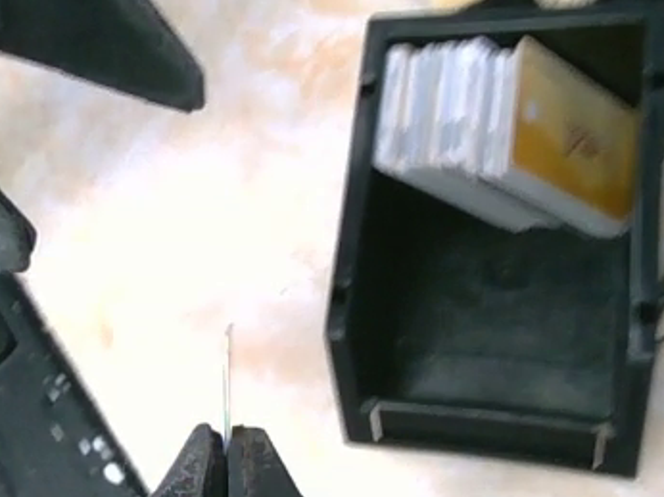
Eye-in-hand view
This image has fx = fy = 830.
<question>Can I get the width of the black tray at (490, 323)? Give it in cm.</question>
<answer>about 11.8 centimeters</answer>
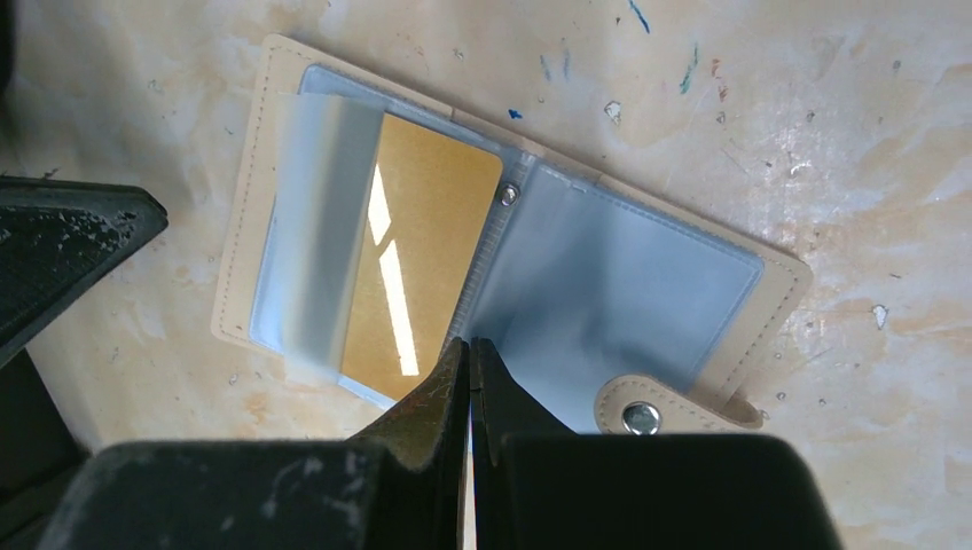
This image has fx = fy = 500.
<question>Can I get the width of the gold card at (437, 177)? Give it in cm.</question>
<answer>about 3.2 centimeters</answer>
